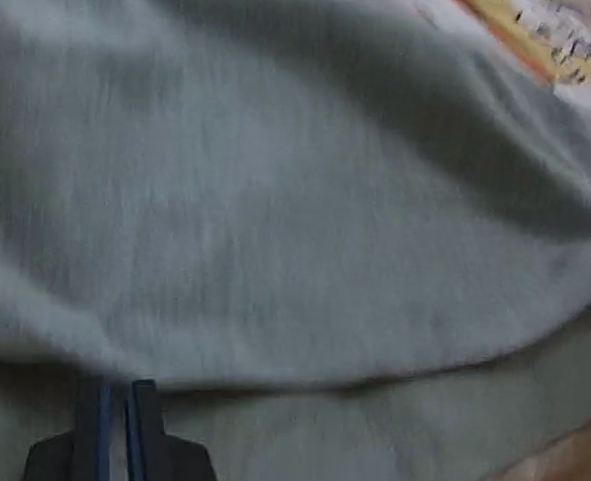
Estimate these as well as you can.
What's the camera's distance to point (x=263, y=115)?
21.0 centimetres
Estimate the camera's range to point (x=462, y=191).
24.5 centimetres
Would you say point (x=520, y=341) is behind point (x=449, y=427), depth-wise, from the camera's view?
yes
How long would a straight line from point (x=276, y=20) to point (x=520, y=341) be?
17.3 centimetres
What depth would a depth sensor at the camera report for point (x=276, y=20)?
21.7 centimetres
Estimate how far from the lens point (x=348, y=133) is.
22.6 centimetres
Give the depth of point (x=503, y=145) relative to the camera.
24.0 centimetres
